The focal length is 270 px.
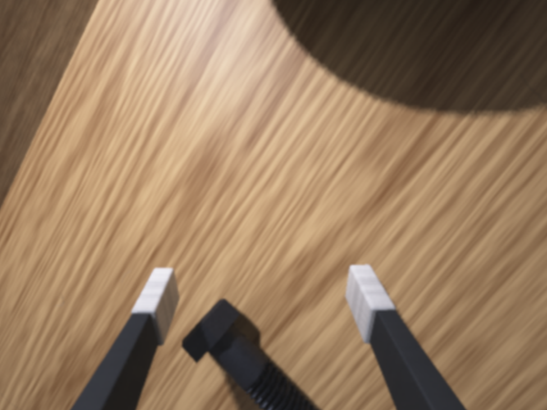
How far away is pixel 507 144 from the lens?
0.106 metres

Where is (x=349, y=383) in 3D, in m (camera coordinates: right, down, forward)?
(0.032, 0.078, 0.120)

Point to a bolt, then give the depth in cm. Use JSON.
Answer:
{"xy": [253, 373], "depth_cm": 10.7}

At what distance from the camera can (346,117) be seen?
0.115m

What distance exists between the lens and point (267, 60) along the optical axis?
12.0 centimetres

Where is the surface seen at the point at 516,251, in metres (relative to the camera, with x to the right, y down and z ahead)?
(0.089, 0.017, 0.107)

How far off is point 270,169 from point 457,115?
0.076 meters

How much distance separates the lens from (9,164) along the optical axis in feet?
3.261

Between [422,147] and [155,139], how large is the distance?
4.79 inches

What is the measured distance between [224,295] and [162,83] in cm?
11.0

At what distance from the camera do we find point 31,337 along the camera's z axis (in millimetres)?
153

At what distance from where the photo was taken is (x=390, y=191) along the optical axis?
11.3 centimetres

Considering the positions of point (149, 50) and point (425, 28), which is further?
point (149, 50)

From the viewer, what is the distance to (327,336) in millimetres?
121

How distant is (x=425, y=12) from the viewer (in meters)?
0.108

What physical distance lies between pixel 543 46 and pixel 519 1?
0.061 feet
